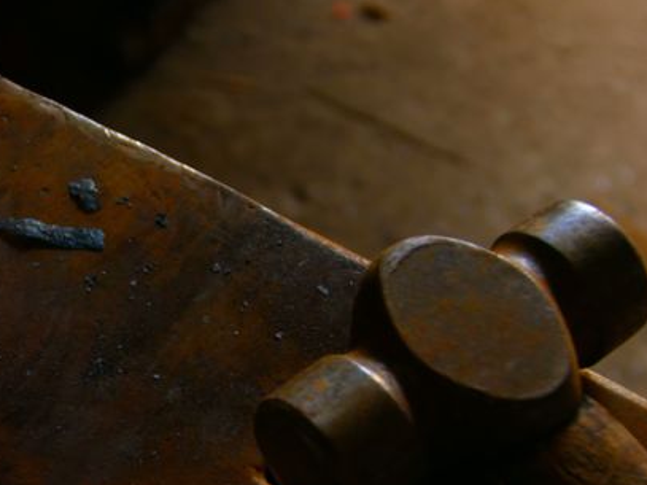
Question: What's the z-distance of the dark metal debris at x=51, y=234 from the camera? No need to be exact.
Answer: 35 cm.

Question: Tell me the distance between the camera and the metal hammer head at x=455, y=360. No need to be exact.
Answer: 28 cm.

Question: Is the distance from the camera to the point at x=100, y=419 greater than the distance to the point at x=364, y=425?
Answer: Yes.

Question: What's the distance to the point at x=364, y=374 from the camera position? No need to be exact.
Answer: 28 cm.

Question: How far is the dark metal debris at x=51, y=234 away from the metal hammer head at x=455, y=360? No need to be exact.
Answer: 13 cm.

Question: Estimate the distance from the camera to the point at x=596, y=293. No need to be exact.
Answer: 32 cm.

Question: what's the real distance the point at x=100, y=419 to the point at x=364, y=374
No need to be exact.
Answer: 8 cm.

